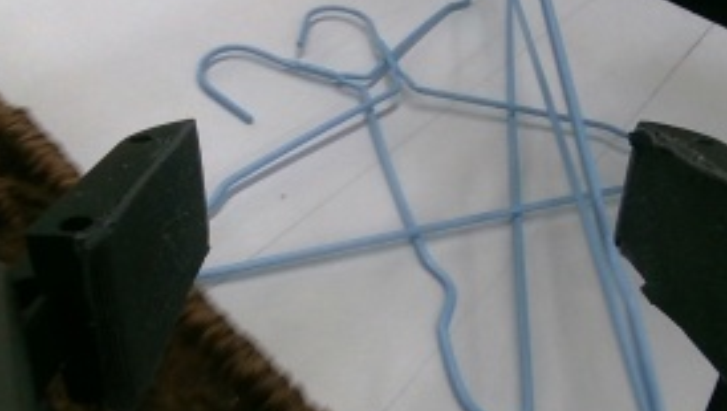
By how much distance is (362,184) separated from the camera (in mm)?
308

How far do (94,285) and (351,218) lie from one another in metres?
0.221

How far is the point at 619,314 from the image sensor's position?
28.1 cm

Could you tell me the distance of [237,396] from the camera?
11.9 centimetres

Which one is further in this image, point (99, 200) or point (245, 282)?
point (245, 282)

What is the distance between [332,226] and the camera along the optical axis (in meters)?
0.286

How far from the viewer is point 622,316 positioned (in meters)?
0.280

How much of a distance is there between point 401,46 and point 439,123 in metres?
0.074

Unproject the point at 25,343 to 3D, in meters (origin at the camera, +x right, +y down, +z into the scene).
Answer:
(-0.037, 0.015, 0.063)

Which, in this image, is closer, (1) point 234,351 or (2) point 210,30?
(1) point 234,351

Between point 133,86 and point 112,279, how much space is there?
0.281 metres

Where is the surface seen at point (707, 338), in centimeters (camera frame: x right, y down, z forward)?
(5.2, 2.0, 8.5)

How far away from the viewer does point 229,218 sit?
0.912 ft

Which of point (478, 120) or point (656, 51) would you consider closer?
point (478, 120)

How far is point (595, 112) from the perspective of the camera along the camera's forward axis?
0.387 meters

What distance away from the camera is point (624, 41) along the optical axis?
0.449 m

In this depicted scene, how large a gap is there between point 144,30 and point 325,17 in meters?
0.121
